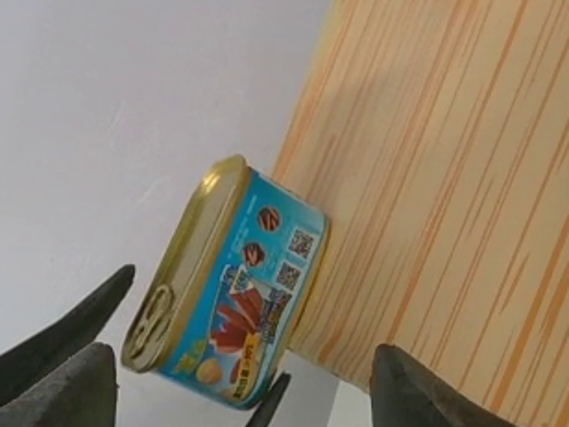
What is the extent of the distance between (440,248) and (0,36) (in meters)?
0.654

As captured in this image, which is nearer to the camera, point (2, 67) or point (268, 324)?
point (268, 324)

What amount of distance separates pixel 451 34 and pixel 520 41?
46 millimetres

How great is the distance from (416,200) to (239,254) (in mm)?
78

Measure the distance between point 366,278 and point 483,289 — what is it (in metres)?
0.066

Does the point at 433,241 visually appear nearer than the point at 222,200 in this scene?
Yes

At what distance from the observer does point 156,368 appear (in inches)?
11.30

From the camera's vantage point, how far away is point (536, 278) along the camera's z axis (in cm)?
19.5

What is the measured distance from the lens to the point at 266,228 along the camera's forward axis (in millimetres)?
305

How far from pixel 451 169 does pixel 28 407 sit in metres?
0.185

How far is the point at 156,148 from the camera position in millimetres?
828

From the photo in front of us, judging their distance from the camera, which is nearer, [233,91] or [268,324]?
[268,324]

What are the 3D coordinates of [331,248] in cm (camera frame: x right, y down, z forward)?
(2.0, 1.5, 30.7)

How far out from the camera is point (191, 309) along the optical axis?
0.291 meters

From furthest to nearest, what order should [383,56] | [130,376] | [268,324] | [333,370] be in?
[130,376], [383,56], [268,324], [333,370]

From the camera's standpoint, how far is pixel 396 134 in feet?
0.983

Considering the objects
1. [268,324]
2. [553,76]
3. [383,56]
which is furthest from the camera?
[383,56]

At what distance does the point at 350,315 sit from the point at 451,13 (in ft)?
0.421

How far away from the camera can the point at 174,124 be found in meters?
0.837

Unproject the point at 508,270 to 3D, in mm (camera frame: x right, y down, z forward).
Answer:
(63, 16, 206)

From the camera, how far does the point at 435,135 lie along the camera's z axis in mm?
273

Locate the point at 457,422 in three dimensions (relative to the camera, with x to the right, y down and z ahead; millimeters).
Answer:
(24, 29, 100)

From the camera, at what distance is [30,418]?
0.098m
